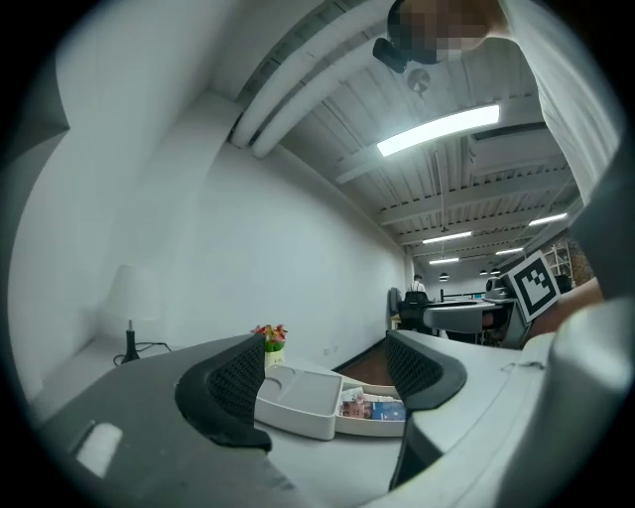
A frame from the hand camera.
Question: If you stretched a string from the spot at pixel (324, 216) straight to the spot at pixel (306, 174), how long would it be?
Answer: Close to 0.61 m.

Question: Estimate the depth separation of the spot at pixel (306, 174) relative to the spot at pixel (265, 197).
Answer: Estimated 0.46 m.

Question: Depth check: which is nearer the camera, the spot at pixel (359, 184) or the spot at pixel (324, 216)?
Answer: The spot at pixel (324, 216) is the nearer one.

